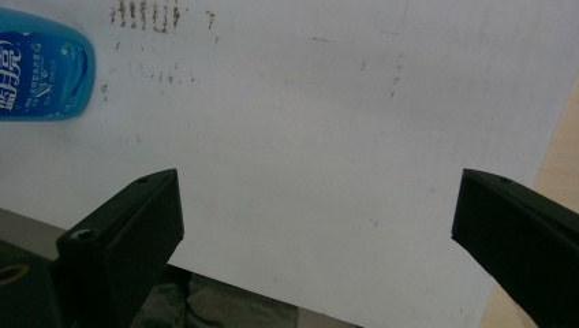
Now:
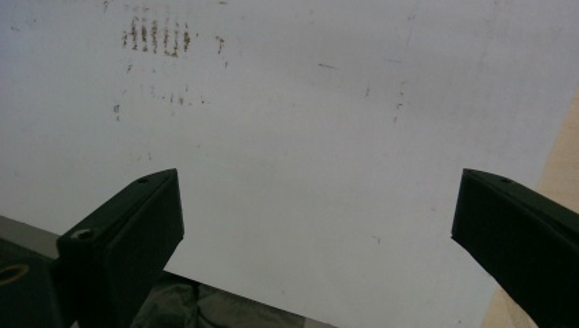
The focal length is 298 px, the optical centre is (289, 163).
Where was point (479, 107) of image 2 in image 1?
[481, 80]
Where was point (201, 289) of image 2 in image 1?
[191, 284]
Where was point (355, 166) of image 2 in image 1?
[351, 144]
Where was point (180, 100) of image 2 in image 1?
[170, 78]
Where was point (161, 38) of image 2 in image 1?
[150, 14]
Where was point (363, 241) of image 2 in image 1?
[360, 225]
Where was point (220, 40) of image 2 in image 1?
[210, 14]
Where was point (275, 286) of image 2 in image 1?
[267, 274]
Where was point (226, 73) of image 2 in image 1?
[216, 49]
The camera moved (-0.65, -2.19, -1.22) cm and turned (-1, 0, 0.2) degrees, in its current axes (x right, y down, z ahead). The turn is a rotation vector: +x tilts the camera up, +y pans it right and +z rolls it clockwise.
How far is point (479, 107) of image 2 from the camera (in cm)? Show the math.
Same point in image 1: (481, 80)
Lens distortion: small
With the camera's turn undone = (481, 80) rotated by (1, 0, -0.2) degrees = (482, 74)
Shift in y = 74 - 107 = -33 px
Pixels from centre = 74 - 163 = -89 px
Depth = (focal length * move down - pixels from centre * move ahead) / shift = (298 * (-2.19) - (-89) * (-1.22)) / (-33) = (-652.62 - 108.58) / (-33) = -761.2 / (-33) = 23.1 cm
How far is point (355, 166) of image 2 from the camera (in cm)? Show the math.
Same point in image 1: (351, 144)
Lens distortion: small
With the camera's turn undone = (351, 144) rotated by (1, 0, -0.2) degrees = (351, 139)
Shift in y = 139 - 166 = -27 px
Pixels from centre = 139 - 163 = -24 px
Depth = (focal length * move down - pixels from centre * move ahead) / shift = (298 * (-2.19) - (-24) * (-1.22)) / (-27) = (-652.62 - 29.28) / (-27) = -681.9 / (-27) = 25.3 cm
